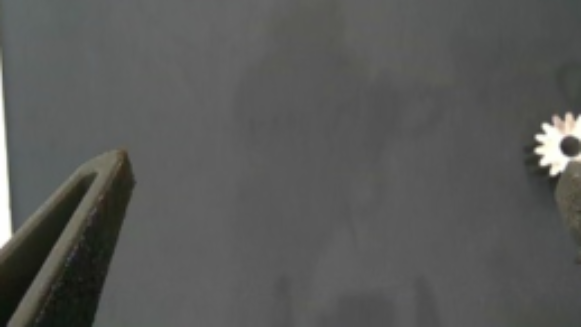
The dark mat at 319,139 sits 46.0 centimeters from the camera.
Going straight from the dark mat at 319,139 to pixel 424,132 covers 8.5 centimeters.
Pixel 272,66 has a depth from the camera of 47.6 centimeters.
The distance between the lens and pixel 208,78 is 48.0 centimeters.
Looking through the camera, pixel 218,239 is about 45.5 centimeters away.
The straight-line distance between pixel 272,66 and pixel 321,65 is 4.1 centimeters.
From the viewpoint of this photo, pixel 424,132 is 45.0 centimeters away.
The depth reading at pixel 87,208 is 10.3 centimeters.
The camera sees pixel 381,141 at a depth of 45.3 centimeters.
